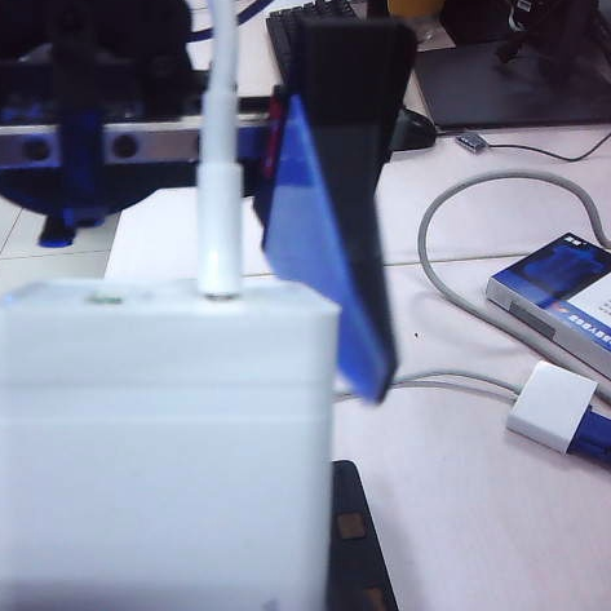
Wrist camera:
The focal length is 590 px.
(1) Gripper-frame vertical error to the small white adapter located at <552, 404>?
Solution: down: 189mm
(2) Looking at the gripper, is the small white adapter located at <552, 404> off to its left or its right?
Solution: right
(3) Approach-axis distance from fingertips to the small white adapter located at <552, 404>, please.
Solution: roughly 246mm
